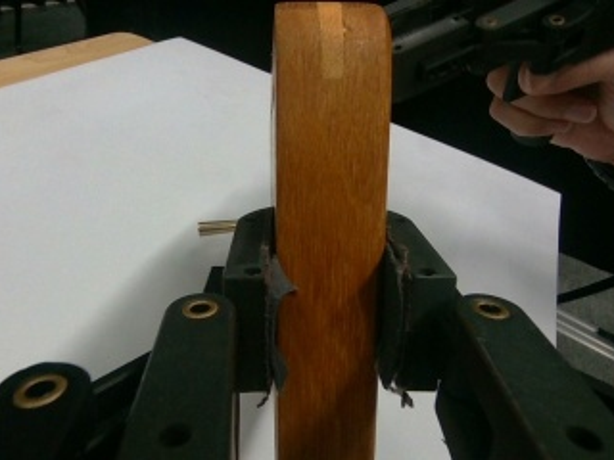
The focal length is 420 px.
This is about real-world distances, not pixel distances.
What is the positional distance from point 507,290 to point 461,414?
275mm

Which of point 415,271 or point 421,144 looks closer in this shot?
point 415,271

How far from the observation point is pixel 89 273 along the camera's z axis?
24.1cm

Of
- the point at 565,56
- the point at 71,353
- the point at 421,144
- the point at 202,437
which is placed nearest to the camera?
the point at 202,437

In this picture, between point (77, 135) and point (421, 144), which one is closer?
point (77, 135)

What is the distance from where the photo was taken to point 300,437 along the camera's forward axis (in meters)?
0.09

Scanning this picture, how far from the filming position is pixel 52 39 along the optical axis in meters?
1.74

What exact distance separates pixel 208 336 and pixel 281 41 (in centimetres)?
5.6

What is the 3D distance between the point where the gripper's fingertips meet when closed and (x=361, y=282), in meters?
0.03

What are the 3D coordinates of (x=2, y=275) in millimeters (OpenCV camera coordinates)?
(-174, 26, 226)

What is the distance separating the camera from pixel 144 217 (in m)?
0.29

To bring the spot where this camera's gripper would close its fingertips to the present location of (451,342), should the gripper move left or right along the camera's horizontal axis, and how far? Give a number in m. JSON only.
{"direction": "right", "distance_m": 0.023}

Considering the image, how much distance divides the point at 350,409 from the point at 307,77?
6.8cm

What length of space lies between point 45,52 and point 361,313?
1.829ft

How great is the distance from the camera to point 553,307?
1.032 feet

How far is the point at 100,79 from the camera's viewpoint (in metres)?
0.42

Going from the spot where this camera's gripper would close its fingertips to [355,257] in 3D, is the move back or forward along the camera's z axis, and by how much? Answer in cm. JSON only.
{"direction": "back", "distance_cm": 3.0}

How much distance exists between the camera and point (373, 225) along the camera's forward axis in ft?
0.28

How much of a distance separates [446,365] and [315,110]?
54 mm

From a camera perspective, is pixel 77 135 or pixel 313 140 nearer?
pixel 313 140

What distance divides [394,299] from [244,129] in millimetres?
356

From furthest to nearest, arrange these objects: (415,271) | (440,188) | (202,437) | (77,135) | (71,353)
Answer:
(440,188) → (77,135) → (71,353) → (415,271) → (202,437)

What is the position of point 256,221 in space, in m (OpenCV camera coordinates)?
(-0.012, -0.002, 0.101)

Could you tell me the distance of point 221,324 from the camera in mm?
68

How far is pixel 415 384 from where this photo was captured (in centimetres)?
8.2

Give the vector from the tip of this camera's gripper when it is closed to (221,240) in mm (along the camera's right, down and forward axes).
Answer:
(-63, 0, 175)

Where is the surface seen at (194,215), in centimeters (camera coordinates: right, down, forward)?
(-8.2, -1.1, 30.1)
